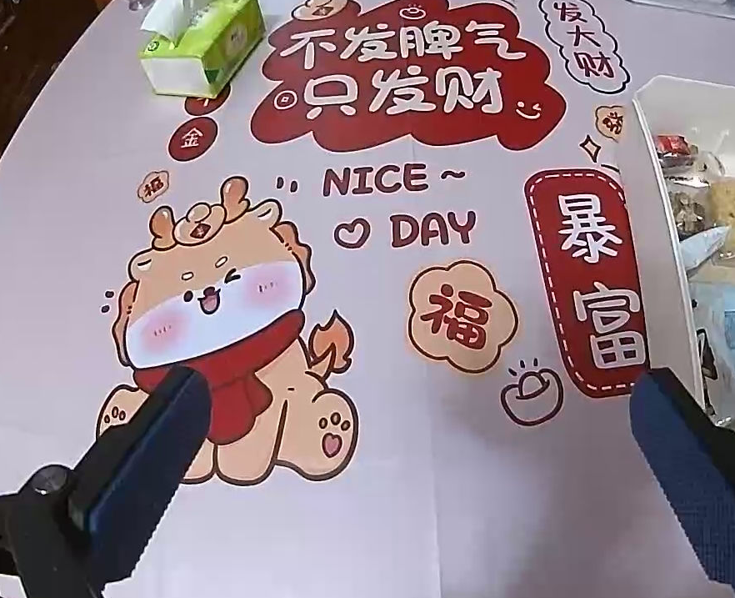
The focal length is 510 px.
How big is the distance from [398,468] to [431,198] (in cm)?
22.5

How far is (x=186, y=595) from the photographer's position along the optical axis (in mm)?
299

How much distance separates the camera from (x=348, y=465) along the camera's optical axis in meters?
0.34

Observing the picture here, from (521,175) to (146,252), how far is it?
13.59 inches

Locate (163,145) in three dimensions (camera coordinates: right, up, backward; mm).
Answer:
(-221, 156, -499)

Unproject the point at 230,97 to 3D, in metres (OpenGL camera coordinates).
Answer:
(-0.157, 0.218, -0.525)

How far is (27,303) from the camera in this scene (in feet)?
1.39

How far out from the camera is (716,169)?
376 millimetres

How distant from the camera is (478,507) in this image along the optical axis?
1.020 feet

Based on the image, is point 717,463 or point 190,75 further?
point 190,75

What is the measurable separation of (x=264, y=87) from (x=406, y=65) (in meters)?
0.16

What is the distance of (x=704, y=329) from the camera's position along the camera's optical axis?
27.9cm

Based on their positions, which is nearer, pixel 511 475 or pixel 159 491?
pixel 159 491

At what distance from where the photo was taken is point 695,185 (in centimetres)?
37.6

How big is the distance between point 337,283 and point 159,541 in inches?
9.53

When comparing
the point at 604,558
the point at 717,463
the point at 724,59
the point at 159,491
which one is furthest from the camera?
the point at 724,59

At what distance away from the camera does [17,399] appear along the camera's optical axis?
1.239ft

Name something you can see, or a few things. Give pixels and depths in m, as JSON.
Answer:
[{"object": "green tissue box", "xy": [206, 47], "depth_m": 0.476}]
